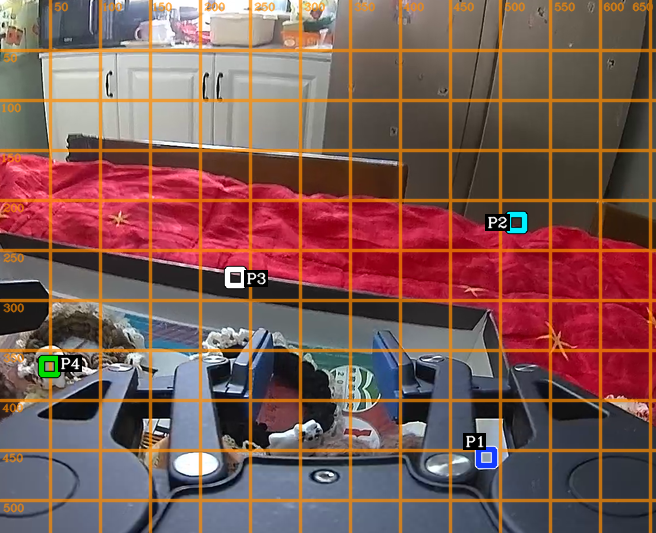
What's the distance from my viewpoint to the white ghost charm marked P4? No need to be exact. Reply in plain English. The estimated depth of the white ghost charm marked P4 from the camera is 16 cm.
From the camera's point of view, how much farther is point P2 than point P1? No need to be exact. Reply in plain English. The depth gap between point P1 and the farther point P2 is 109 cm.
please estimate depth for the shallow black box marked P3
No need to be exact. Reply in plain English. The shallow black box marked P3 lies at roughly 23 cm from the camera.
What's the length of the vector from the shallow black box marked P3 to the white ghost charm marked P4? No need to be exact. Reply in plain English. Between the shallow black box marked P3 and the white ghost charm marked P4, the distance is 11 cm.
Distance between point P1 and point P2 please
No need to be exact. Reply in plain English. The distance from point P1 to point P2 is 123 cm.
